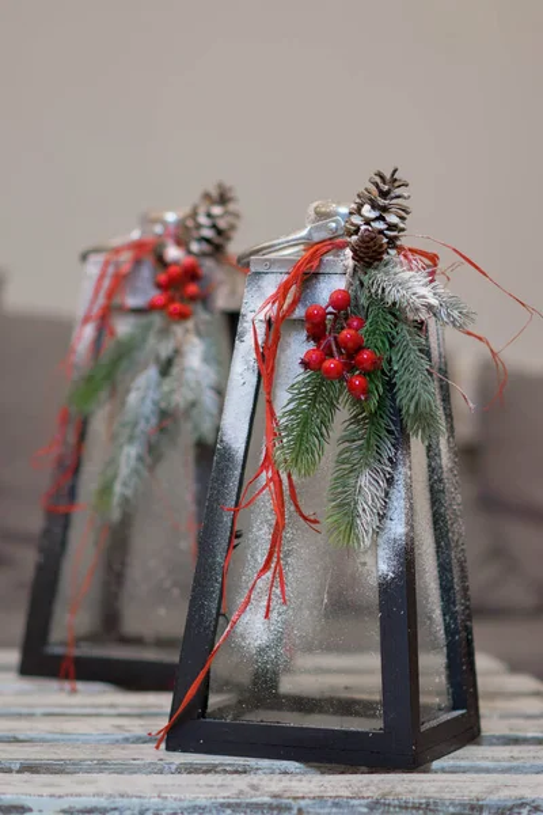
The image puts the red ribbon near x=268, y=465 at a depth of 697 millimetres.
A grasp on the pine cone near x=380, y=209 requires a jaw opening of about 27 millimetres.
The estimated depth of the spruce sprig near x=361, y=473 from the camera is 680 millimetres.
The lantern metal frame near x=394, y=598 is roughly 138 millimetres across.
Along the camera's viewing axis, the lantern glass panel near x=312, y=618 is 698 millimetres out.
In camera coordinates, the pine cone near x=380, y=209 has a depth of 701 millimetres.
